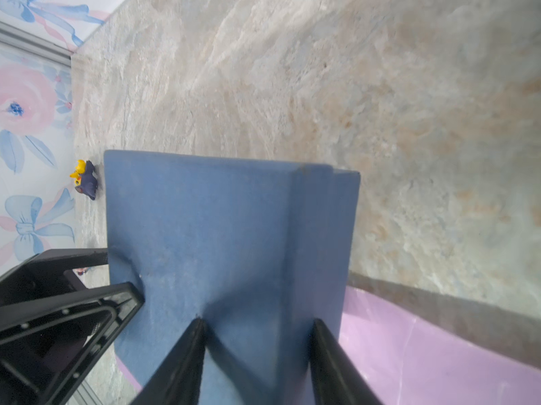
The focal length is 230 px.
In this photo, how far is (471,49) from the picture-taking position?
0.144m

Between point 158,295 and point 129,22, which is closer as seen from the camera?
point 158,295

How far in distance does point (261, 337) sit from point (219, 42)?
0.284 m

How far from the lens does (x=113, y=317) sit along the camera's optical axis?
129 mm

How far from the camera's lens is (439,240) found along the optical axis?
0.153 m

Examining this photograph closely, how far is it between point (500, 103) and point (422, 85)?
41mm

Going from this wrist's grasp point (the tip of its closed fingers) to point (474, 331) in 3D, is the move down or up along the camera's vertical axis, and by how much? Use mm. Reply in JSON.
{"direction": "down", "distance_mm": 23}

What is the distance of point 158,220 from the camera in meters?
0.112

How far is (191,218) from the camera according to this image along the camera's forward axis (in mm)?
96

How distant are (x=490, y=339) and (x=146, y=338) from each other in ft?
0.660

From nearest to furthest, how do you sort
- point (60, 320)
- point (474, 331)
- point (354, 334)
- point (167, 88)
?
point (60, 320) < point (474, 331) < point (354, 334) < point (167, 88)

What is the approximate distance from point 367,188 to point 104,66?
0.521 metres

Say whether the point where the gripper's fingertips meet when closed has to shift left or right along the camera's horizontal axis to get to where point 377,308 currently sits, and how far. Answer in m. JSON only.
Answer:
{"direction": "right", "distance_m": 0.083}

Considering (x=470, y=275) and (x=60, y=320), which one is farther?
(x=470, y=275)

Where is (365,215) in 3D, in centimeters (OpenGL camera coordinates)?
(7.1, -0.9, -17.7)

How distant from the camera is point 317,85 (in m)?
0.196

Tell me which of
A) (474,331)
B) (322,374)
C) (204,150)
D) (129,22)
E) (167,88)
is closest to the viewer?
(322,374)

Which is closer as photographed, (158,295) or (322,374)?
(322,374)

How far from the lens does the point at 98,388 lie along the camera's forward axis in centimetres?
47.2

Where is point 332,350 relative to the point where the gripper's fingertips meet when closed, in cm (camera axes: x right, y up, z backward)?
(2.4, 0.6, 2.1)

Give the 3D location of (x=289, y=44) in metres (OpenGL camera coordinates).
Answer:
(0.017, 0.135, -0.209)

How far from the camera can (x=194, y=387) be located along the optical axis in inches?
3.11

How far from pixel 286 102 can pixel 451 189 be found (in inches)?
5.60

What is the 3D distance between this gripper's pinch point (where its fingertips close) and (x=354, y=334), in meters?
0.120

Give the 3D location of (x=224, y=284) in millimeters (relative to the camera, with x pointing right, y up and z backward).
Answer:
(-18, -30, -88)

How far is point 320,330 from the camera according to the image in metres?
0.083

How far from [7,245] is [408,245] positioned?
2.462ft
